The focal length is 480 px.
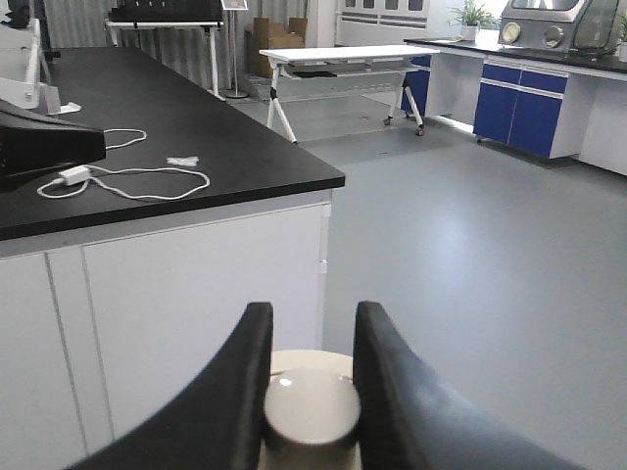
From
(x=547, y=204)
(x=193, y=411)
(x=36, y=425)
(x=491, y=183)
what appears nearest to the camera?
(x=193, y=411)

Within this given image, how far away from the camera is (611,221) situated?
9.135 feet

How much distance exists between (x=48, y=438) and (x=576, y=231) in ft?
8.52

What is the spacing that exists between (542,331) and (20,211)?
175.4cm

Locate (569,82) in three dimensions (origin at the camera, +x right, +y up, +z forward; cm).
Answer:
(175.4, 93.0, 333.9)

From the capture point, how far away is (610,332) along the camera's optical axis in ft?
6.07

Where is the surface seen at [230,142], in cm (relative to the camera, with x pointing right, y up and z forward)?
(-21.7, 20.3, 129.1)

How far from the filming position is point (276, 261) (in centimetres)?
111.6

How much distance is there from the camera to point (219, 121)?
4.926ft

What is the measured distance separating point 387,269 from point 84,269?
5.042 ft

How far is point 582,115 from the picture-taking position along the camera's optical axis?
3.53 m

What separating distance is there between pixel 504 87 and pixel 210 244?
3424 mm

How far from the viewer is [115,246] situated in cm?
93.1

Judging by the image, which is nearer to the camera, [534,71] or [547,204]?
[547,204]

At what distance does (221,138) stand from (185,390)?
1.29m

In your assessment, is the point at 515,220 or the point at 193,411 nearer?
the point at 193,411

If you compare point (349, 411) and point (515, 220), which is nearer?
point (349, 411)

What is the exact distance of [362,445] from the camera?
8.9 cm

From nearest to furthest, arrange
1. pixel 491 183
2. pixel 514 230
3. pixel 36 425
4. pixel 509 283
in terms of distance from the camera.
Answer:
1. pixel 36 425
2. pixel 509 283
3. pixel 514 230
4. pixel 491 183

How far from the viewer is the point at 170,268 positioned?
1003 millimetres

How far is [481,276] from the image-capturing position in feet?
7.24

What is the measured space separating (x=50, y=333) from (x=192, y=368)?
0.32 meters

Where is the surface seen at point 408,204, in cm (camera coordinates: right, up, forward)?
(58.4, 9.0, 296.4)
